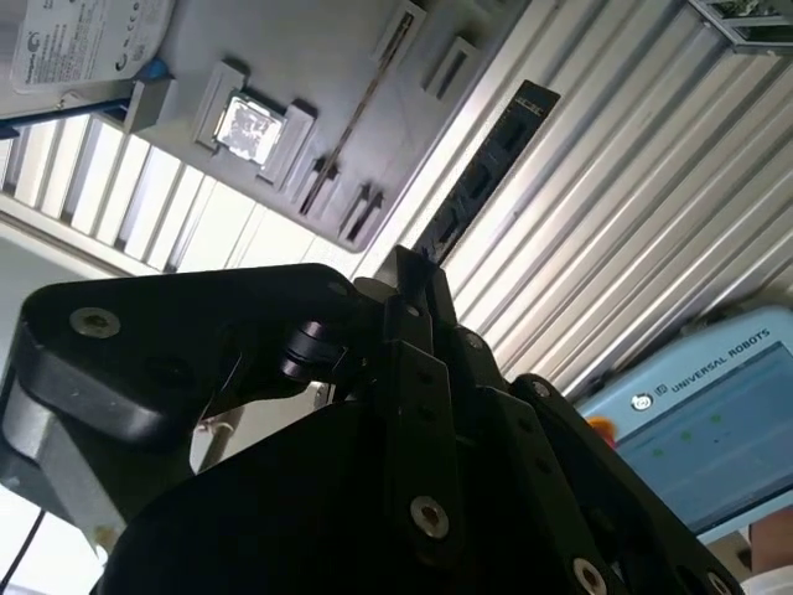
Prompt: Width of the small square silver processor chip please. I need it in cm.
Response: ~3.6 centimetres.

Prompt: please estimate depth for the small square silver processor chip
I need it in cm.
Response: ~30.5 centimetres.

